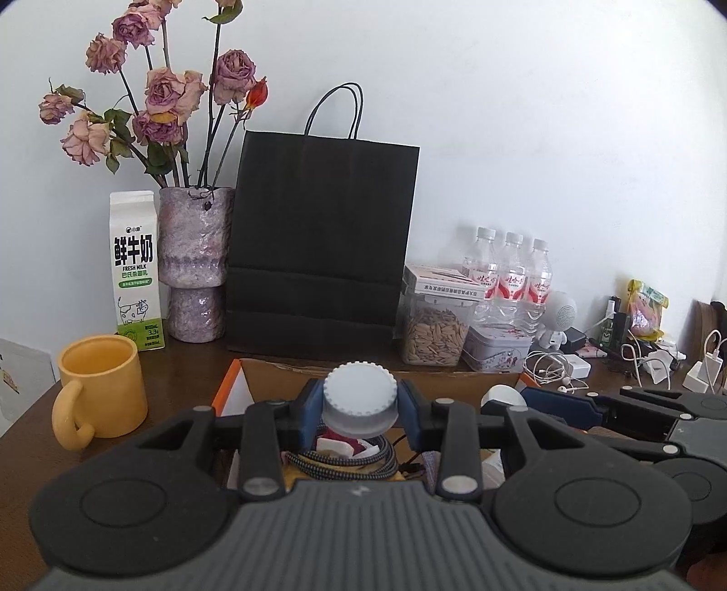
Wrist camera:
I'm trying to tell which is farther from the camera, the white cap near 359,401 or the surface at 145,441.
The white cap near 359,401, by depth.
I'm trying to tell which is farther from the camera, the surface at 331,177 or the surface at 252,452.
The surface at 331,177, by depth.
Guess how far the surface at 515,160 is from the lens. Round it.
Close to 56 centimeters.
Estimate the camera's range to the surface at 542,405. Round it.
That's 18 centimeters.
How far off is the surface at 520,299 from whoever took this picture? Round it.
It's about 58 centimeters away.
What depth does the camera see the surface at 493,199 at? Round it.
Roughly 57 centimeters from the viewpoint.
